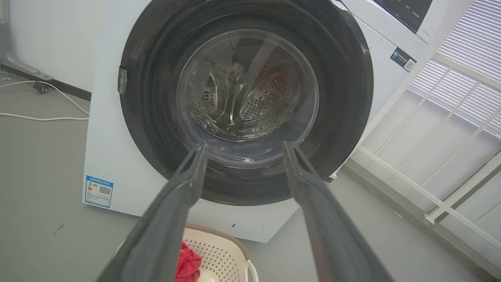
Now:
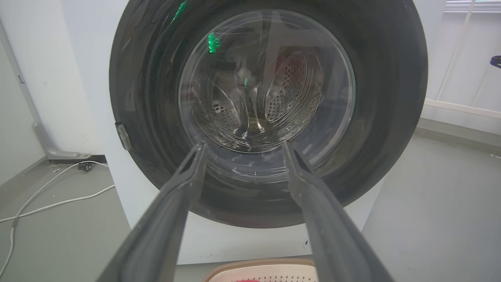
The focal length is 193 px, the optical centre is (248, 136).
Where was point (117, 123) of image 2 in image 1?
[122, 67]
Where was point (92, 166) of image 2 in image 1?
[49, 90]
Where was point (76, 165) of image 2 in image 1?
[32, 82]
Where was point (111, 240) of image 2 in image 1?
[50, 168]
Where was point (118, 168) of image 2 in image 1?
[100, 104]
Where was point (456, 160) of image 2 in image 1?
[370, 205]
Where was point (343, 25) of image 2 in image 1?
[321, 72]
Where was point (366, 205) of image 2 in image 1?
[289, 209]
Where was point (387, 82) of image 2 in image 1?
[334, 123]
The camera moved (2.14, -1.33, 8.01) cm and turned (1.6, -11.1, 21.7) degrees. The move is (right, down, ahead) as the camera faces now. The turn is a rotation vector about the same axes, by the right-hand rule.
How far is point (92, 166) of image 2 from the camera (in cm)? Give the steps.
In image 1: (49, 90)
Lens distortion: too large to triangulate
Depth by eye ≈ 100.5 cm
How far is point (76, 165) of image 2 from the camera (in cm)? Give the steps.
In image 1: (32, 82)
Lens distortion: too large to triangulate
Depth by eye ≈ 100.0 cm
